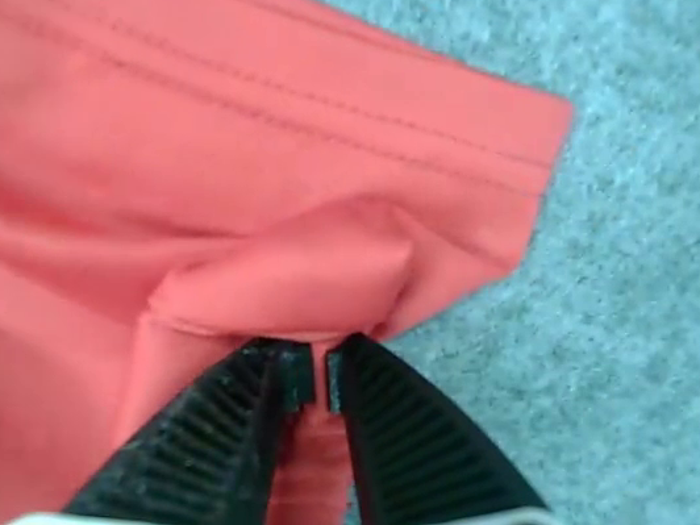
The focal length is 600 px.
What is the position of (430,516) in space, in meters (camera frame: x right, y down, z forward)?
(0.011, 0.035, 0.082)

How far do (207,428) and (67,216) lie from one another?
0.163 ft

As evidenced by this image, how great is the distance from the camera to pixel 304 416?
0.126 m

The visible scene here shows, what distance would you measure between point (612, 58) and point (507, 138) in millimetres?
24

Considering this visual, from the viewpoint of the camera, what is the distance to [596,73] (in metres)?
0.114

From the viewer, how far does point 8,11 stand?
4.02 inches

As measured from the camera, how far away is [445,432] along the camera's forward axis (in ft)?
0.314

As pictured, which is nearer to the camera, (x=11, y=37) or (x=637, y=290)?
(x=11, y=37)

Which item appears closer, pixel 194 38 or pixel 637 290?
pixel 194 38

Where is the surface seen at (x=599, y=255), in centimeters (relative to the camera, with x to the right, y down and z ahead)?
(5.1, -0.1, 12.4)

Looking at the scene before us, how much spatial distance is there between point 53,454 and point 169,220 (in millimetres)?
59

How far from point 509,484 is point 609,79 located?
3.01 inches

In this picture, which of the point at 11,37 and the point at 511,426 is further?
the point at 511,426

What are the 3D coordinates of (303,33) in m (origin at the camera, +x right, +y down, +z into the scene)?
(-0.008, -0.041, 0.107)

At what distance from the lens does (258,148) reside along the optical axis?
0.111 m

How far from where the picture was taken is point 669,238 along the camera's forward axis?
0.409 ft

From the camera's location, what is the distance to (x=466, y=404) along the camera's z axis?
132 mm

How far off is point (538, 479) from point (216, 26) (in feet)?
0.389

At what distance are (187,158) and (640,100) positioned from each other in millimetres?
86

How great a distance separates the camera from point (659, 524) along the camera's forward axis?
14.6cm

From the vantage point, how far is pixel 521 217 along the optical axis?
0.120 metres
